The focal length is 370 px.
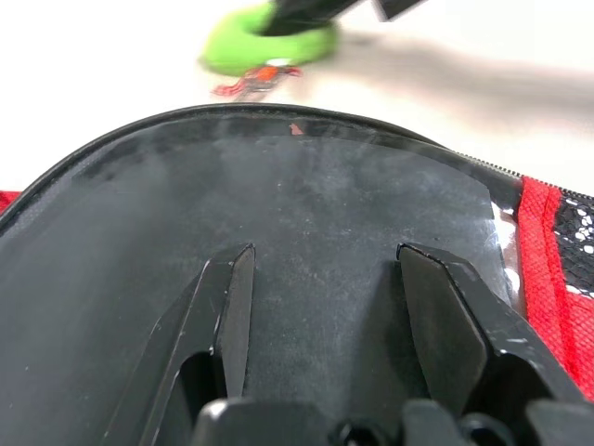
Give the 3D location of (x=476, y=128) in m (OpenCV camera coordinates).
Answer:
(0.088, -0.047, 0.178)

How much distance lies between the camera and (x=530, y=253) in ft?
0.366

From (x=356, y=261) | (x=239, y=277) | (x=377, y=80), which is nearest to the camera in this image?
(x=239, y=277)

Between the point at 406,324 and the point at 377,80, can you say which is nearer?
the point at 406,324

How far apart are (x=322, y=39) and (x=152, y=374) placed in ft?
0.693

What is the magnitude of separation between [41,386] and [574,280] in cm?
14.7

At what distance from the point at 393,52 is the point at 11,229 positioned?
0.712ft

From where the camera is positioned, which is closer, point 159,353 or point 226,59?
point 159,353

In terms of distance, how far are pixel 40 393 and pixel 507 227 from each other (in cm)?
14.3

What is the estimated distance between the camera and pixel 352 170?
137 mm

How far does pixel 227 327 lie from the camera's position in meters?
0.067

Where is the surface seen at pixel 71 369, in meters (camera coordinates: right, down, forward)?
(-0.058, 0.038, 0.093)

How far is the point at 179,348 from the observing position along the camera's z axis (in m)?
0.060

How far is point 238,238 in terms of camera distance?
12.1cm

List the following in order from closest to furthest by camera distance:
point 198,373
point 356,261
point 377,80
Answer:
point 198,373, point 356,261, point 377,80

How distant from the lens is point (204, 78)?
0.213 meters

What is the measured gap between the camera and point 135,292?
108 millimetres

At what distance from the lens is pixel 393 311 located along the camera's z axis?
10.3 centimetres

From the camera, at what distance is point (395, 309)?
10.3 cm

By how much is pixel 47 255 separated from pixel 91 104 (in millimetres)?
116

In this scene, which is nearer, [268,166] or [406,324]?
[406,324]

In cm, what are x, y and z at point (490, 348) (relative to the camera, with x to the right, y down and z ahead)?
(3.2, 2.1, 6.0)

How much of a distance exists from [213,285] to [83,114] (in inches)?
6.65
